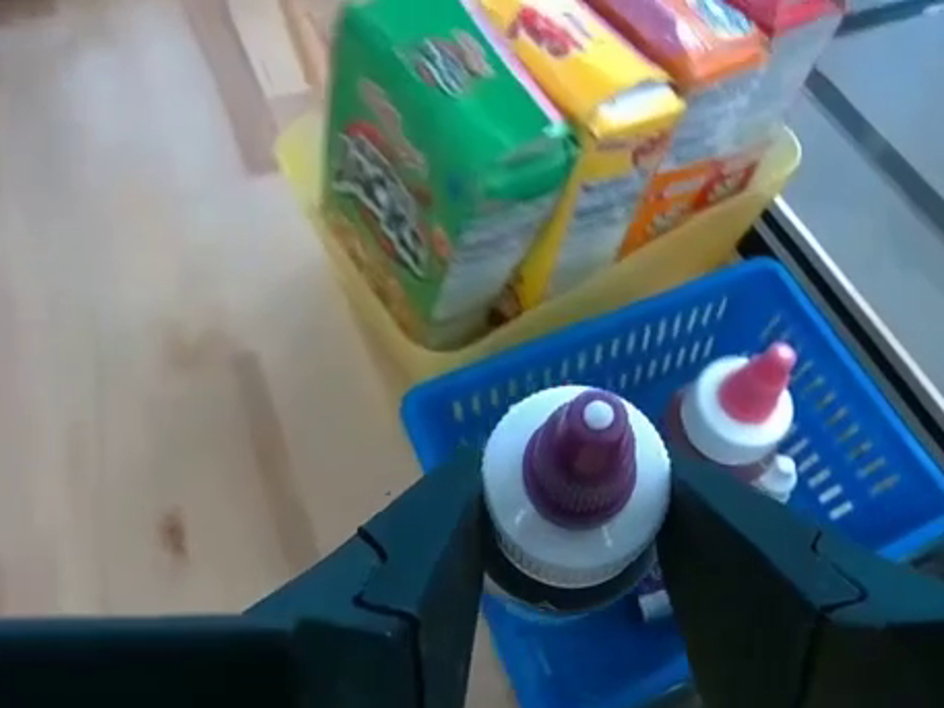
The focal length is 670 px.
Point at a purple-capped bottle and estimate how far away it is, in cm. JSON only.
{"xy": [573, 486], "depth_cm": 8.4}
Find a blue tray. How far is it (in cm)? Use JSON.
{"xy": [854, 446], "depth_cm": 24.3}
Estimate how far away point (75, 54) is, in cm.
37.6
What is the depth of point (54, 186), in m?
0.33
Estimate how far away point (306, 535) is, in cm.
25.5
